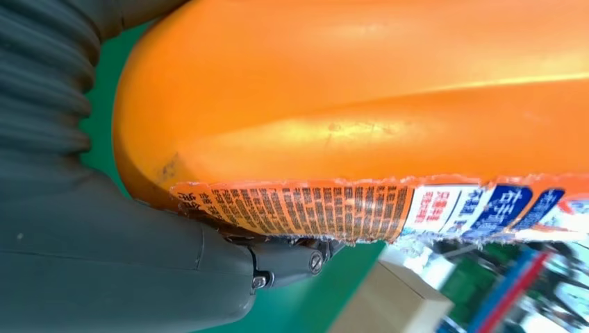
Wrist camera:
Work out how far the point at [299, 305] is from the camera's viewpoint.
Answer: 48.3 cm
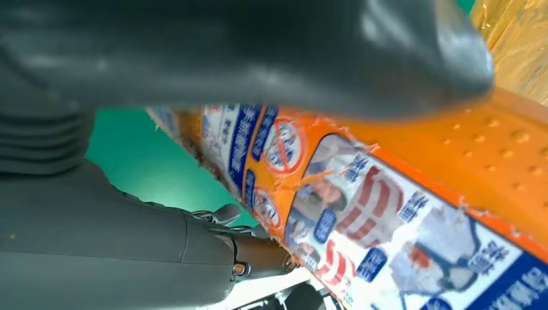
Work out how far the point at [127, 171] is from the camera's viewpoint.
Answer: 35.4 cm
